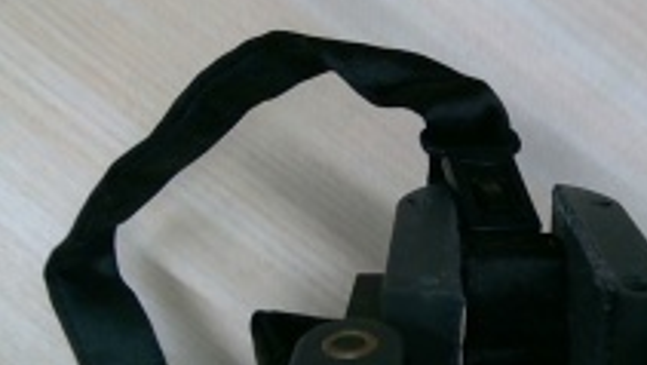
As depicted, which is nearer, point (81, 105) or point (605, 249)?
point (605, 249)

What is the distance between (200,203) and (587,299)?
0.102 metres

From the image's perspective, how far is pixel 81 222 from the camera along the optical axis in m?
0.158

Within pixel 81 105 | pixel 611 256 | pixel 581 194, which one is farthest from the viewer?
pixel 81 105

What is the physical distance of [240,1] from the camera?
166 mm

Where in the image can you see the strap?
(179, 133)

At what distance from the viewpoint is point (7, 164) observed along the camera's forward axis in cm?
16.6

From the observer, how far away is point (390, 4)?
0.533ft

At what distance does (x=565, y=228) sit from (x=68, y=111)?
121 millimetres

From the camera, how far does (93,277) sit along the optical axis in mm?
156

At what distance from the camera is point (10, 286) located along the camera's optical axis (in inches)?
6.34

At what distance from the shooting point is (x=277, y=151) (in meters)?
0.160

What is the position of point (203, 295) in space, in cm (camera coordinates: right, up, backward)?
(-2.6, -2.6, -15.6)

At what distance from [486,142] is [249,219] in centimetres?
6.5

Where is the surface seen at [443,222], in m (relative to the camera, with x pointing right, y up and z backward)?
(0.017, -0.006, -0.092)

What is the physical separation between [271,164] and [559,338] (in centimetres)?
8.9

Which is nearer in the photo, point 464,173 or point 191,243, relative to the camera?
point 464,173

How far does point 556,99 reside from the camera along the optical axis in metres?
0.155
